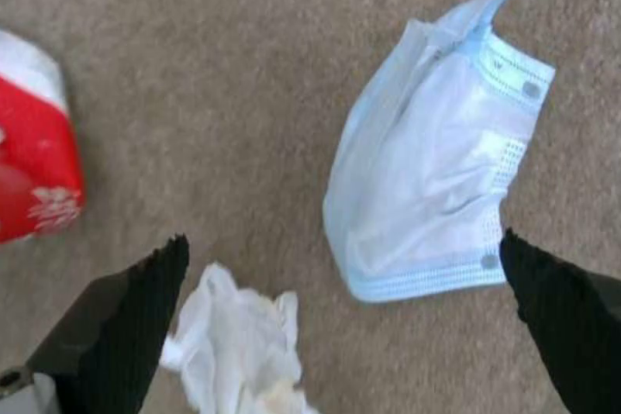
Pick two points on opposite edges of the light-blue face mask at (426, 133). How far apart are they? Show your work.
Real size: about 7.9 cm
Edge pixels: (348, 115), (523, 156)
Apparent size = sqrt((523 - 348)^2 + (156 - 115)^2) = 180 px
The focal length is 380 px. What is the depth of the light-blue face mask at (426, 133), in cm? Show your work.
Depth = focal length * real size / apparent size = 380 * 7.9 / 180 = 16.7 cm
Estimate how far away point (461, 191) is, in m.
0.167
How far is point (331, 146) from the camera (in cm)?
18.8
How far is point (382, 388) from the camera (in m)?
0.194
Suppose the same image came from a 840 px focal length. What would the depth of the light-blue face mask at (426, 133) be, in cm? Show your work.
Depth = focal length * real size / apparent size = 840 * 7.9 / 180 = 36.9 cm
